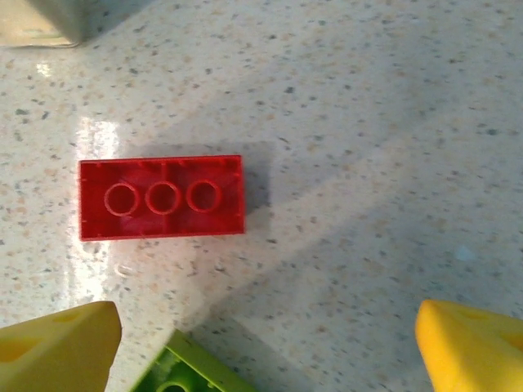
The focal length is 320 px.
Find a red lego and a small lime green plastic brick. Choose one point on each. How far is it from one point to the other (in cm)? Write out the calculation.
Red lego: at (136, 198), depth ≈ 12.5 cm
Small lime green plastic brick: at (184, 367), depth ≈ 12.5 cm
Offset across the image ≈ 6.9 cm
Depth offset = 12.5 - 12.5 = 0.0 cm
Distance = √(offset across the image² + depth offset²) = √(6.9² + 0.0²) = 6.9 cm
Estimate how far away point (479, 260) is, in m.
0.156
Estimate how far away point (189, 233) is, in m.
0.122
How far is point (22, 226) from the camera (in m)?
0.142
